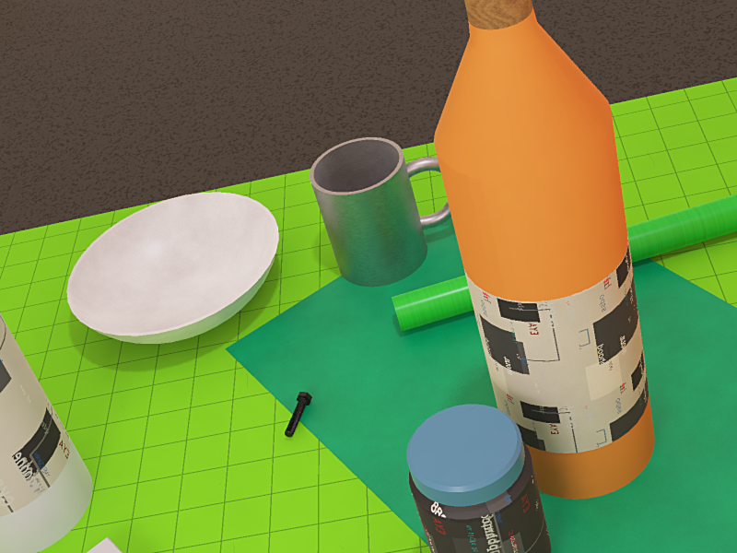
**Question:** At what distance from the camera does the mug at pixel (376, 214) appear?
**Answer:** About 87.5 cm.

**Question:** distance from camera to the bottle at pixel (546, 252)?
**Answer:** It's roughly 60.6 cm from the lens.

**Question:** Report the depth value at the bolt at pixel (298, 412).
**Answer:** The camera is 82.2 cm from the bolt at pixel (298, 412).

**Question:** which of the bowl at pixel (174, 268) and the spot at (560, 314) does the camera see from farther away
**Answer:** I think the bowl at pixel (174, 268).

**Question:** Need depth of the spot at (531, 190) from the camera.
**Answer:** 58.3 cm.

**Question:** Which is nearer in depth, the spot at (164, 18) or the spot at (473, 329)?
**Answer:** The spot at (473, 329) is closer.

